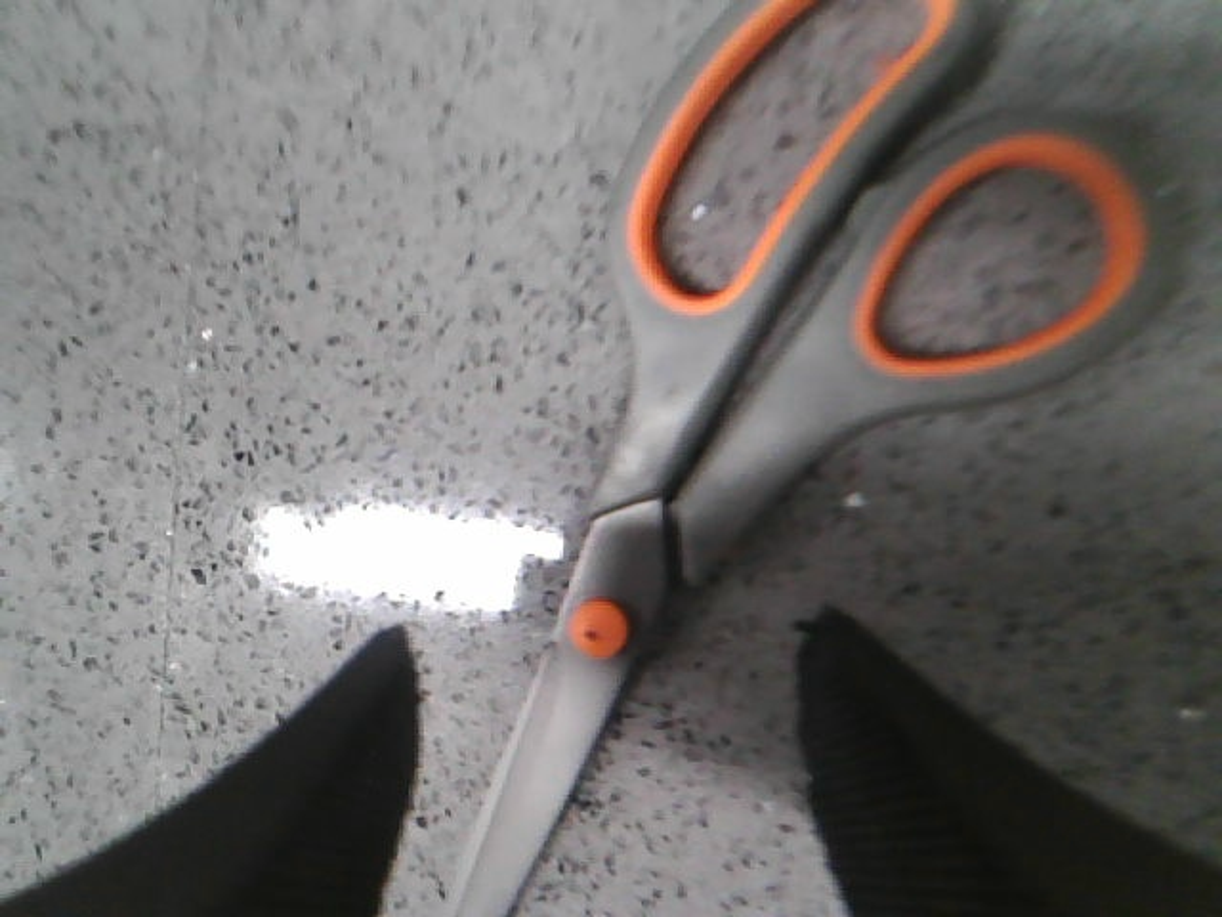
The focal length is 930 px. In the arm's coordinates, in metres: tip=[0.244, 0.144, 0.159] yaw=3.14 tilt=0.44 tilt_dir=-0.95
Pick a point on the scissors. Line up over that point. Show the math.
Scissors: pixel (701, 463)
Spot straight below the gripper: (694, 614)
Gap right in the image ~ 0.004 m
Gap up in the image ~ 0.027 m
Image right, in the arm's axes = (cos(yaw), sin(yaw)) = (cos(3.14), sin(3.14)) = (-1.000, 0.002)
Image up, in the arm's axes = (-sin(yaw), cos(yaw)) = (-0.002, -1.000)
Move = gap right * image right + gap up * image up = 0.004 * (-1.000, 0.002) + 0.027 * (-0.002, -1.000) = (-0.004, -0.027) m
New position = tip + move = (0.244, 0.144) + (-0.004, -0.027) = (0.240, 0.117) m
Distance to move = sqrt((-0.004)**2 + (-0.027)**2) = 0.027 m
Lined up already (within 0.02 m)? 0.027 >= 0.02, so no
